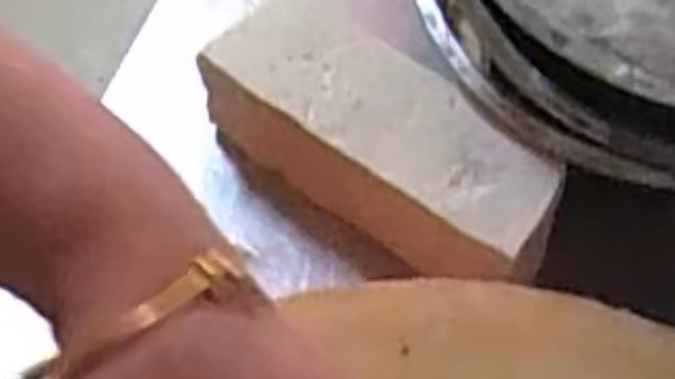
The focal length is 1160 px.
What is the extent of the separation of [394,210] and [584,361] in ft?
0.305

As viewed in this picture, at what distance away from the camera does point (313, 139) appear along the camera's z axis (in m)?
0.433

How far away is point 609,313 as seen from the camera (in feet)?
1.246

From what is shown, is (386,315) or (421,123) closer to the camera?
(386,315)

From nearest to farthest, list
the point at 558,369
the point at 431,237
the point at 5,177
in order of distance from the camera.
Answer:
1. the point at 5,177
2. the point at 558,369
3. the point at 431,237

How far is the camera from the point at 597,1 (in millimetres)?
375

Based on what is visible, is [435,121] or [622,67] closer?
[622,67]

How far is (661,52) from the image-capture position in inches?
14.66

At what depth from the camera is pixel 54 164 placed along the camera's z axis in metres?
0.269

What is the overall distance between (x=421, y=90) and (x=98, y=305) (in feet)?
0.676

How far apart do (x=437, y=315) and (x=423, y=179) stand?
0.215ft

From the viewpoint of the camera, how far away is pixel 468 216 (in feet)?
1.374

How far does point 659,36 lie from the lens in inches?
14.52

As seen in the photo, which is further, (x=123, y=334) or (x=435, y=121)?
(x=435, y=121)

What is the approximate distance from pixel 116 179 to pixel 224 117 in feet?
0.671

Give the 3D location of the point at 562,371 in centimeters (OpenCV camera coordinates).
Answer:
(7.2, 5.8, 37.1)

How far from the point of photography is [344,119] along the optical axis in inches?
17.35

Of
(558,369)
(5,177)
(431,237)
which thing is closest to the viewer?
(5,177)

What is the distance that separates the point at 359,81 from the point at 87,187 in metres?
0.197

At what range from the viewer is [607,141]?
41.2 centimetres

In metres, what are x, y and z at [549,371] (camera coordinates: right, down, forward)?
(0.068, 0.058, 0.372)

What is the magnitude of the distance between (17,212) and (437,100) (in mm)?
211

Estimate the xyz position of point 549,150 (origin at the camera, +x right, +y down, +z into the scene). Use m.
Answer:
(0.079, -0.015, 0.431)
